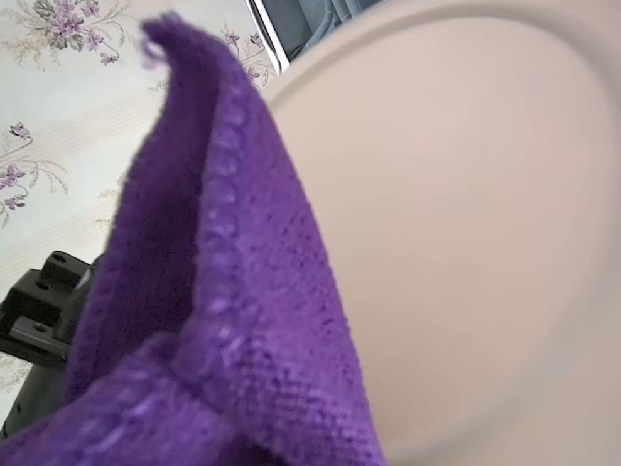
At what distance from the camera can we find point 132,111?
64.0cm

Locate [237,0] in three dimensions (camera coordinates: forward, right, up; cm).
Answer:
(72.1, -11.5, 34.0)

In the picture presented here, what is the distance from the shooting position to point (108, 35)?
2.093 feet

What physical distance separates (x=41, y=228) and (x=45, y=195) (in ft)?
0.139

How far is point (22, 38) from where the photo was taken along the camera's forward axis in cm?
59.5

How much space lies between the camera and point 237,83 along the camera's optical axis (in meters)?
0.072

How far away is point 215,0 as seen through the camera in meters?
0.706

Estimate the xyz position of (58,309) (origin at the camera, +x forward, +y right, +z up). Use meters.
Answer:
(0.218, -0.130, -0.038)

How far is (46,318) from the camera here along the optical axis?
215mm

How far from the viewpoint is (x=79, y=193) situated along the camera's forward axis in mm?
599

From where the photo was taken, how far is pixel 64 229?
1.923ft

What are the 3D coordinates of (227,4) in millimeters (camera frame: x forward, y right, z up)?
(713, -129, 330)

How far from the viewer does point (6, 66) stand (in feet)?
1.917
